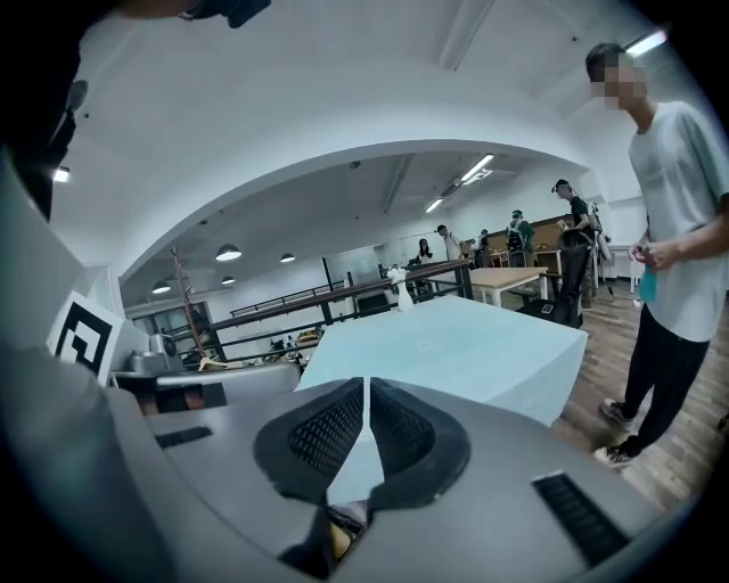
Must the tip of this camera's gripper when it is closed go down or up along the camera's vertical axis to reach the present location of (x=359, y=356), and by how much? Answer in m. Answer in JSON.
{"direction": "down", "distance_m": 0.215}

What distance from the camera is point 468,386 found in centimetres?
38.5

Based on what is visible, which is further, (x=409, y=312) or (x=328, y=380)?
(x=409, y=312)

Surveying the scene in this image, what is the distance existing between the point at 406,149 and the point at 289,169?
109.1 centimetres

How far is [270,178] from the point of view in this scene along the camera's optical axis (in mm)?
1275

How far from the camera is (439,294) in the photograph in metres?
1.47

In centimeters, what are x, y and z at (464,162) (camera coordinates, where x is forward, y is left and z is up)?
(356.1, -261.0, 353.0)

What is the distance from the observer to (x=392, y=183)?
4499 mm

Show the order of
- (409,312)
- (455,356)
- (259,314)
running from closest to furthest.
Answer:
(455,356) < (409,312) < (259,314)

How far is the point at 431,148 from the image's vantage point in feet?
4.42

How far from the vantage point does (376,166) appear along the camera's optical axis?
3.60m

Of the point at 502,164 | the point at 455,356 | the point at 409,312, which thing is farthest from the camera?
the point at 502,164

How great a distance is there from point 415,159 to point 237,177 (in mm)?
3857

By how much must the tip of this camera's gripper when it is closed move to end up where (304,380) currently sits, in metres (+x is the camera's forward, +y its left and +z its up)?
(0.501, 0.231, -0.282)

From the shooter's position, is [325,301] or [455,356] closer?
[455,356]

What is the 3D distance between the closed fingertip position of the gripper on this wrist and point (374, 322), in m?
1.05

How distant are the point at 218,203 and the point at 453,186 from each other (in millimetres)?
5181

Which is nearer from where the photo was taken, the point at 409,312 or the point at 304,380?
the point at 304,380

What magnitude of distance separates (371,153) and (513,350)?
1773 millimetres

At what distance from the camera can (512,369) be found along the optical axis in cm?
37.6

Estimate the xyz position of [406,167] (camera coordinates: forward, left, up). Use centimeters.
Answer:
(365.1, -98.8, 313.6)

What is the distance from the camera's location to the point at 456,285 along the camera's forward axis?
1633 mm

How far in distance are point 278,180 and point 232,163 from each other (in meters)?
0.53

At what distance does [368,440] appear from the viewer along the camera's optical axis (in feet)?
1.01

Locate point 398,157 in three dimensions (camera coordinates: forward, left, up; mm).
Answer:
(3363, -744, 3189)

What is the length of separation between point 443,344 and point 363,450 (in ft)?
1.56

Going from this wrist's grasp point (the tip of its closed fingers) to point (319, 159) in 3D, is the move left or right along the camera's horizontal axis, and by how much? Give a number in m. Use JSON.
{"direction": "left", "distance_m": 0.398}
